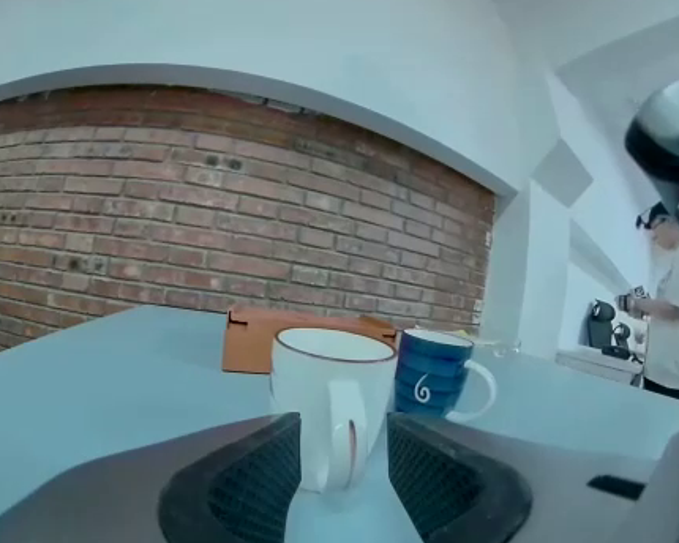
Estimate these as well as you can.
<question>The spot at pixel x=324, y=210 from the spot at pixel x=122, y=329, distance (inches)? Round it. Spell it out.</question>
<answer>Twenty-four inches</answer>
<question>camera to the spot at pixel x=196, y=134 longer than camera to the spot at pixel x=266, y=340?</question>
<answer>Yes</answer>
<question>At what distance from the camera does the spot at pixel x=292, y=114 appear (inches)? Round it. Spell it out.</question>
<answer>Twenty-eight inches</answer>
<question>Could you estimate how far the spot at pixel x=371, y=210 is from the camera (inches)? Round it. Spell it out.</question>
<answer>Thirty-one inches</answer>
